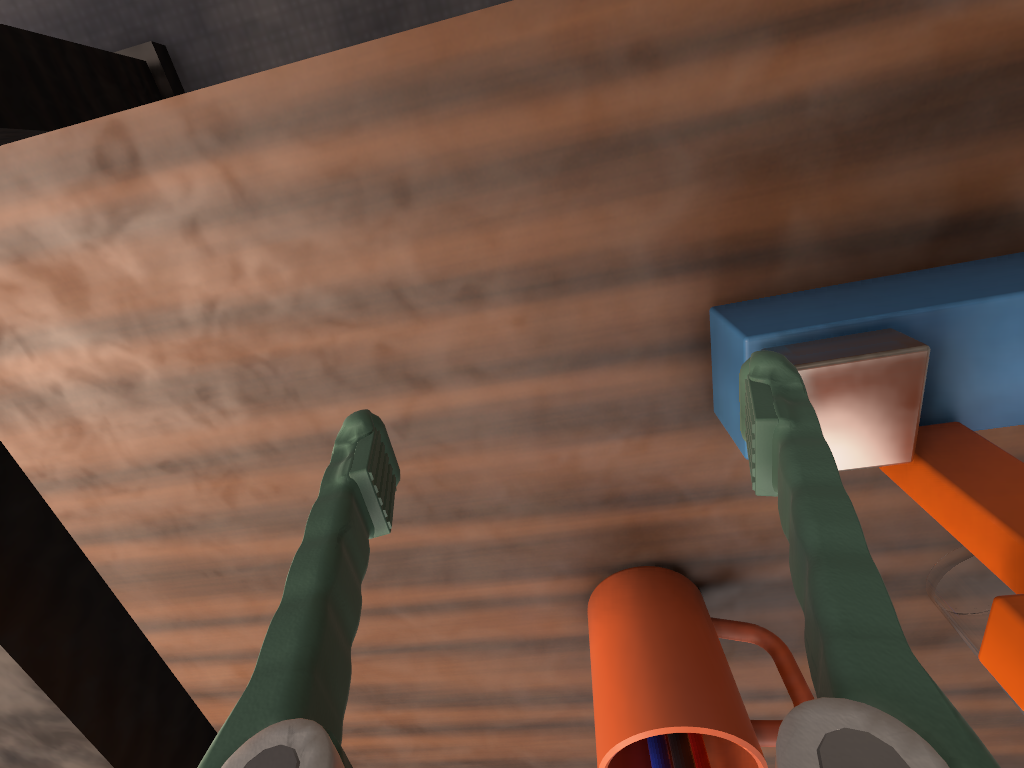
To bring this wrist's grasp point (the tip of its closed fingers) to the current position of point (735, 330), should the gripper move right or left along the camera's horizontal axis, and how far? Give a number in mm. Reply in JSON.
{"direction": "right", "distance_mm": 79}

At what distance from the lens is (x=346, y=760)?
0.255 feet

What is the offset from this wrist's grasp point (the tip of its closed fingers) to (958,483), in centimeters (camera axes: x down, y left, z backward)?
(2.2, -14.2, 0.7)

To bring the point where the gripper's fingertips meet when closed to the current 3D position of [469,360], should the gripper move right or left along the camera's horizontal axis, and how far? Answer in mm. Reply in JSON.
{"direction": "left", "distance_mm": 39}

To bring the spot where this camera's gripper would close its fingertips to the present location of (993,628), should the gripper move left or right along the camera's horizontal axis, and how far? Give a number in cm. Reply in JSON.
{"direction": "right", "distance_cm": 11.4}

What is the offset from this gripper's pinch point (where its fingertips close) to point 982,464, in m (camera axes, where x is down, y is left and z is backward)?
(0.016, -0.156, 0.001)

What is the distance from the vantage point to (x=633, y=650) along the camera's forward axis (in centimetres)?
25.5

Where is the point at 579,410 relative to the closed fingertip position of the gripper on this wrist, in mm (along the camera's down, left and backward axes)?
(1, -21, -89)

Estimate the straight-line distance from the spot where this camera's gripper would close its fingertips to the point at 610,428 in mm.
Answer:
101

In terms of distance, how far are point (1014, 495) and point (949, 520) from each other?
20 mm

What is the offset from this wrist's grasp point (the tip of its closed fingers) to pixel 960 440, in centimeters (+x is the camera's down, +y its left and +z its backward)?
(0.9, -16.1, -1.3)

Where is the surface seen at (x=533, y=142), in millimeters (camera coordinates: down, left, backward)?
(-106, -9, -211)

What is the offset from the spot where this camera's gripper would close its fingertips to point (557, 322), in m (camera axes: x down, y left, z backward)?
(-0.045, -0.007, -0.069)

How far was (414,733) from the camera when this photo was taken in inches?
15.80

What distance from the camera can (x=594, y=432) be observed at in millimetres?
269

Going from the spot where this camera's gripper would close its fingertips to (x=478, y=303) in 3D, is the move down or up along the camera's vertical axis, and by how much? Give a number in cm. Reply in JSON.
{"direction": "up", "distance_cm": 5.4}

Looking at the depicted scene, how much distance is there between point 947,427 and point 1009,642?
10.0 centimetres

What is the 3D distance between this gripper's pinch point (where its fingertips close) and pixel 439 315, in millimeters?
102

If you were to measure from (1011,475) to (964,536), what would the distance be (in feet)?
0.090

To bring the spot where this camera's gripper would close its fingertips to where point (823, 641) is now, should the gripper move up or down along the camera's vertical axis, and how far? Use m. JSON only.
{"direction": "down", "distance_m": 0.027}
